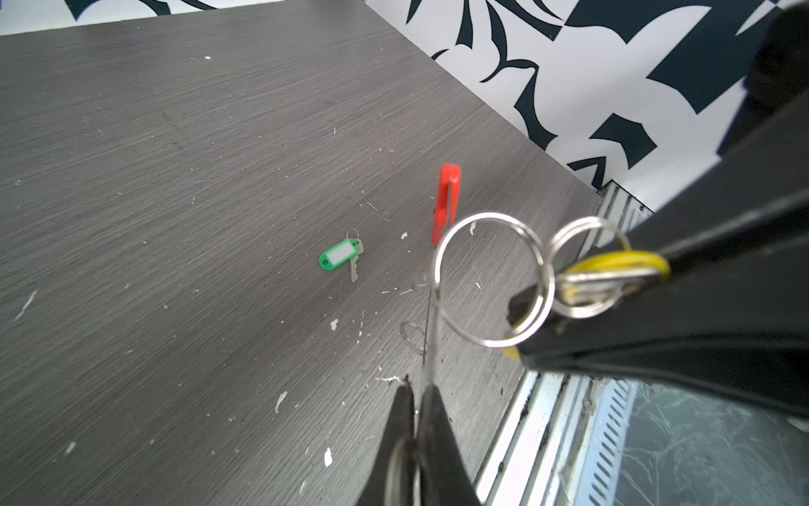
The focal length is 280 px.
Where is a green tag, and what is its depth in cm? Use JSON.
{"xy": [344, 251], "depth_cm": 32.9}
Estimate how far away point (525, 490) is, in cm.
27.1
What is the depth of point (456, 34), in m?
0.629
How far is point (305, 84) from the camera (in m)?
0.458
